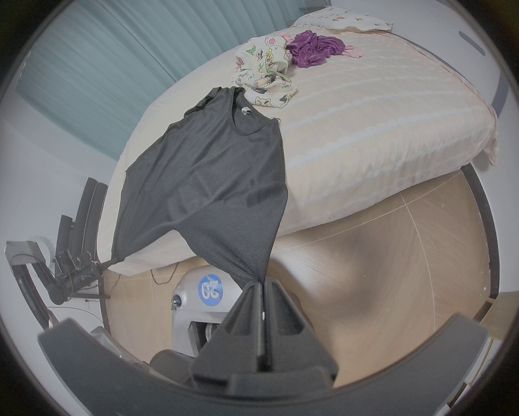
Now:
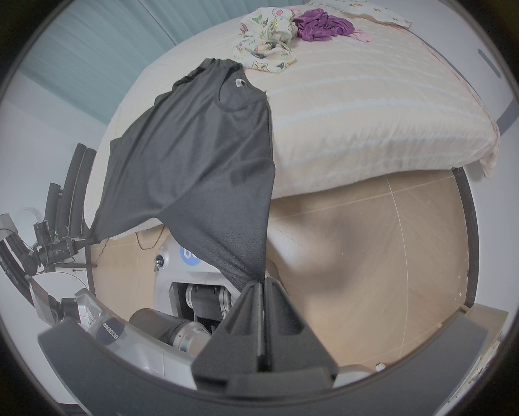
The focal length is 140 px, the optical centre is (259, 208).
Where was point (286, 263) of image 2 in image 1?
[307, 292]
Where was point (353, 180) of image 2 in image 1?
[369, 205]
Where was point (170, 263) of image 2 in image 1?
[188, 303]
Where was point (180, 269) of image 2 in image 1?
[199, 309]
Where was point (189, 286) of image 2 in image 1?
[208, 325]
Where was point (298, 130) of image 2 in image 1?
[313, 169]
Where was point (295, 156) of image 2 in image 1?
[312, 195]
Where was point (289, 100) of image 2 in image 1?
[299, 136]
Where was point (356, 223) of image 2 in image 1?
[374, 242]
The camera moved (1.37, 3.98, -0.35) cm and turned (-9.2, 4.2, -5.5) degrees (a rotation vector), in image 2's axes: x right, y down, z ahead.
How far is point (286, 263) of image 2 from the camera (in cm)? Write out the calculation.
Same point in image 1: (307, 292)
Lens distortion: too large to triangulate
Depth ≈ 57.4 cm
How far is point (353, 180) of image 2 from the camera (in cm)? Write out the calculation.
Same point in image 1: (369, 205)
Lens distortion: too large to triangulate
Depth ≈ 31.6 cm
